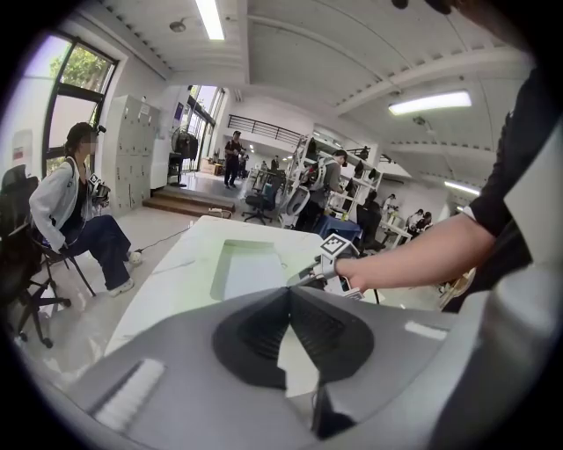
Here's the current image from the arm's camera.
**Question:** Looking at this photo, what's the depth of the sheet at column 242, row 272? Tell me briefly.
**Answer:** The sheet at column 242, row 272 sits about 369 mm away.

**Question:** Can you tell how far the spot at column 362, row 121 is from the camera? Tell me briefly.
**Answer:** 2384 mm or so.

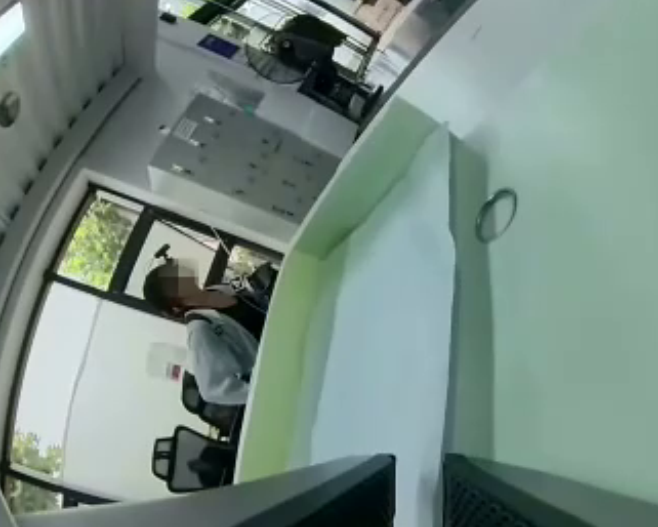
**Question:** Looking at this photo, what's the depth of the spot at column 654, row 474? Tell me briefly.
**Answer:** The spot at column 654, row 474 sits about 36 mm away.

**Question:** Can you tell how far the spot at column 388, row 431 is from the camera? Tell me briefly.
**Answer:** 143 mm or so.

